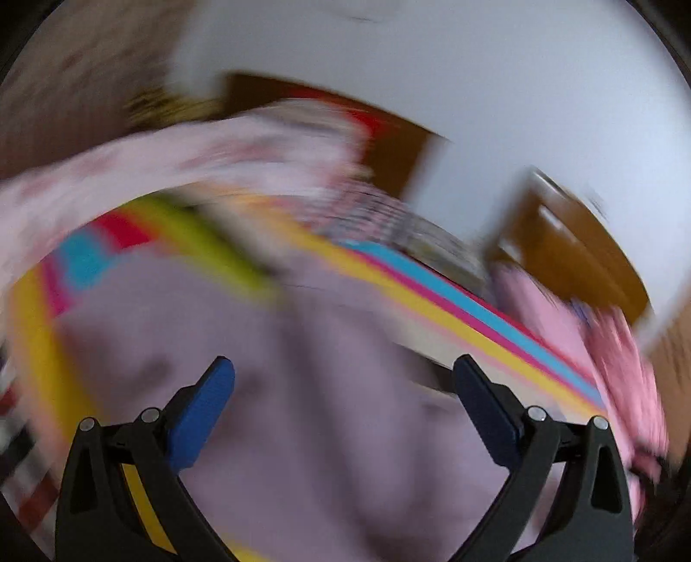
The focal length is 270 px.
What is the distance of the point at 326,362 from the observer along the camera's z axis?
233 mm

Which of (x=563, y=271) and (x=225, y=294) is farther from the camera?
(x=563, y=271)

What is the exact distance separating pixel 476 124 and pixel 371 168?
2.275ft

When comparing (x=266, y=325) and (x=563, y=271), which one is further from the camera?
(x=563, y=271)

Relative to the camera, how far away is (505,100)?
1.05m

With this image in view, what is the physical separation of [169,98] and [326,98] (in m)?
1.01

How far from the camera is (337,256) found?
0.39 meters

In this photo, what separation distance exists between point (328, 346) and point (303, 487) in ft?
0.44

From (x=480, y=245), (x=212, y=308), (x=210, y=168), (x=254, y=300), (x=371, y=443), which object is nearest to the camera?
(x=371, y=443)

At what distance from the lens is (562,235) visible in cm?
120.4

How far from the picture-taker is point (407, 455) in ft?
0.62

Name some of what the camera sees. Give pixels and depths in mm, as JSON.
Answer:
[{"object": "pants", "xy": [324, 432], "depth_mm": 183}]

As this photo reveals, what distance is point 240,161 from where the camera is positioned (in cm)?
89.1

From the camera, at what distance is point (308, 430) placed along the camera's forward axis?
0.18 m

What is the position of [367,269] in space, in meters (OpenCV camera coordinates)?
(0.036, -0.023, 0.401)

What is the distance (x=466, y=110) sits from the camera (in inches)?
45.44

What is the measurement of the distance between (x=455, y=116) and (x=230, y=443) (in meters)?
1.65

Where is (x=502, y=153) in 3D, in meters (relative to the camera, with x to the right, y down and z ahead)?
(0.923, -0.765, 1.218)
